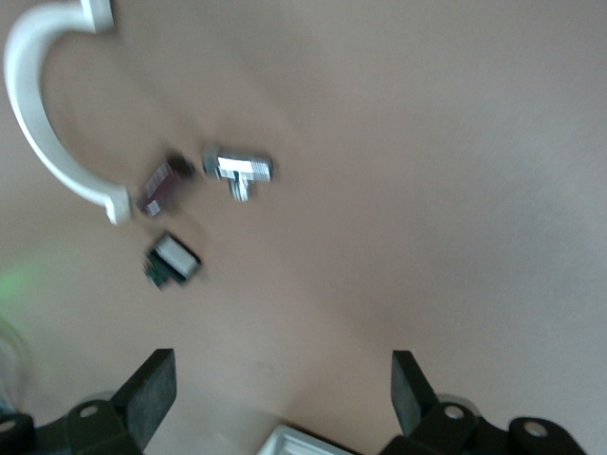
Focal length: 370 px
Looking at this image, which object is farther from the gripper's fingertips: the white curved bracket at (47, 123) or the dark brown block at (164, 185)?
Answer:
the white curved bracket
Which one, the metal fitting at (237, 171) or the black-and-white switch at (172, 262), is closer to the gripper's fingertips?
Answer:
the metal fitting
